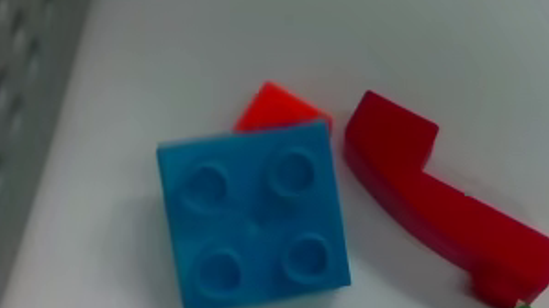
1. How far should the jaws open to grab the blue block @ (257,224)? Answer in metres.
0.03 metres.
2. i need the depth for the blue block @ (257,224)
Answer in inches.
8 inches.
